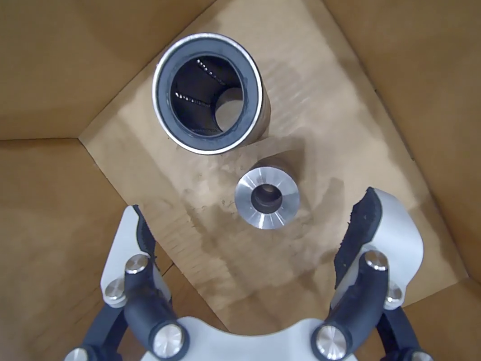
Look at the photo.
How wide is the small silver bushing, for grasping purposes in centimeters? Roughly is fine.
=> Probably around 4 centimetres.
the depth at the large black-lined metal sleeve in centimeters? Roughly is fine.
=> Its depth is about 14 centimetres.
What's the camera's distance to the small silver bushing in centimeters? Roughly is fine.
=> 13 centimetres from the camera.
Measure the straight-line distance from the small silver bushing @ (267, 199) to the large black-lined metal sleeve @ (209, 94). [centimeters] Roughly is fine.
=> About 8 centimetres, straight-line.
